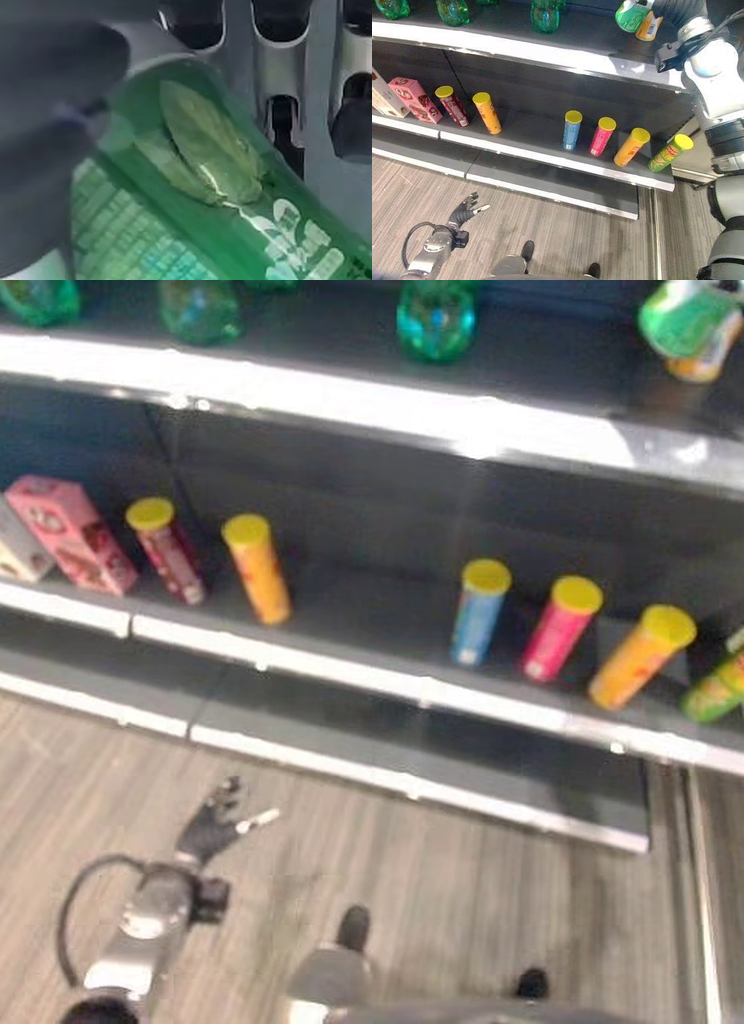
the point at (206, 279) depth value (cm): 8.5
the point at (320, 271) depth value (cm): 8.3
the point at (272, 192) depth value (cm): 8.9
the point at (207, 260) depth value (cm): 8.5
